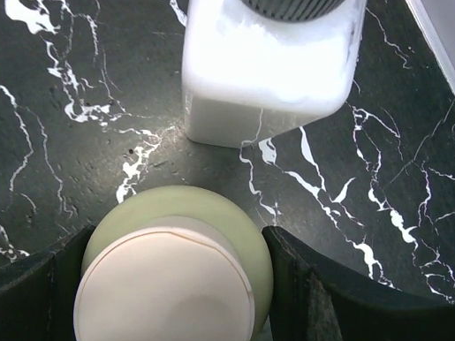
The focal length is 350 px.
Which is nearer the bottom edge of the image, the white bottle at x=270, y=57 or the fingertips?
The fingertips.
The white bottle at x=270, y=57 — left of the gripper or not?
No.
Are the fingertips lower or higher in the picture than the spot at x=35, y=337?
Higher.
